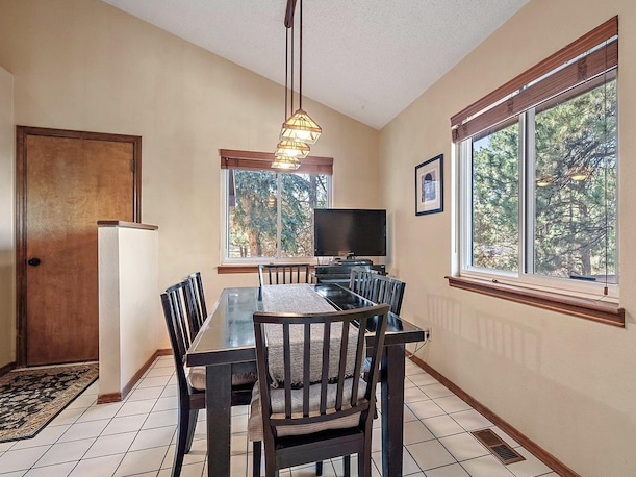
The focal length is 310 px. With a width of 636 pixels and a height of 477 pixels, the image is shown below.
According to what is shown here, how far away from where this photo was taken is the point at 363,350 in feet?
3.91

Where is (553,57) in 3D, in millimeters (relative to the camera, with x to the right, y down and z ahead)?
(1254, -962, 1666)

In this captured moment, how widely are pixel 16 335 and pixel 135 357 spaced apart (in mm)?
1299

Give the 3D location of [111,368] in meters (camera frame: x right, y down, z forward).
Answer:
(-1.55, 0.98, 2.34)

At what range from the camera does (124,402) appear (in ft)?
7.64

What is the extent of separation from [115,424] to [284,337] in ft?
5.92

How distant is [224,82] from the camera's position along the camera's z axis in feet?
11.3

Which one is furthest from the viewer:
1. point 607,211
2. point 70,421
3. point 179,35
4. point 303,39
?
point 179,35

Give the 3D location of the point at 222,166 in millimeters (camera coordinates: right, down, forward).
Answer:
(-1056, -796, 3445)

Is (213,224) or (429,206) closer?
(429,206)

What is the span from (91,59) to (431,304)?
4054 millimetres

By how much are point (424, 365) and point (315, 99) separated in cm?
310

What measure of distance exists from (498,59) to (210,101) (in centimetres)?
274

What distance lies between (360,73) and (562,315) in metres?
2.49

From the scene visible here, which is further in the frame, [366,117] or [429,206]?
[366,117]

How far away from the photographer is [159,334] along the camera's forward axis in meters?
3.29

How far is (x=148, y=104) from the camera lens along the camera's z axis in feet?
10.6

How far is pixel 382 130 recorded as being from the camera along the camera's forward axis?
12.5 feet

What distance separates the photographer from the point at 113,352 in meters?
2.35

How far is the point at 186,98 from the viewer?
335 cm

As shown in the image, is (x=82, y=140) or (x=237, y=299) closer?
(x=237, y=299)

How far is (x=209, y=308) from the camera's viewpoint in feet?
11.3

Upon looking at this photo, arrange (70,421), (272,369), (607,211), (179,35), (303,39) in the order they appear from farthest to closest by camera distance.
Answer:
(179,35) > (303,39) > (70,421) > (607,211) > (272,369)
